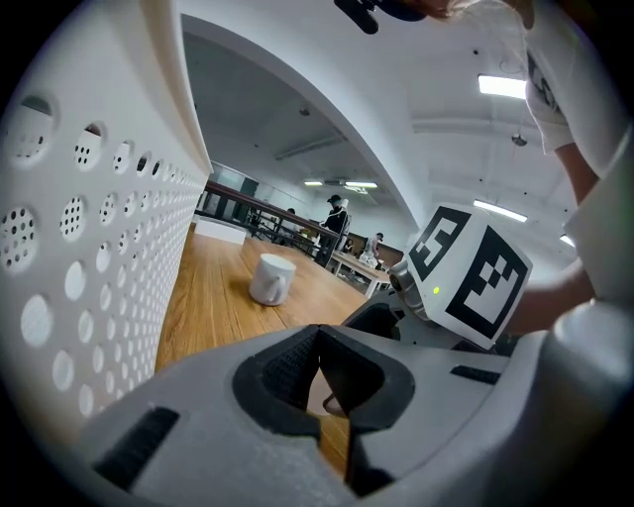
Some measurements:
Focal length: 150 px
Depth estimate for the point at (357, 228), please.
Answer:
Looks like 568.9 centimetres.
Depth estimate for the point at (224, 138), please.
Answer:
Looks like 413.5 centimetres.
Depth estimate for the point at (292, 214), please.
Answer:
Looks like 136.7 centimetres.
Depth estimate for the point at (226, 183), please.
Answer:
Looks like 536.1 centimetres.
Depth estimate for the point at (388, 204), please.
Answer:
Looks like 498.5 centimetres.
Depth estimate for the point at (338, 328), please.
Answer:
Looks like 9.8 centimetres.
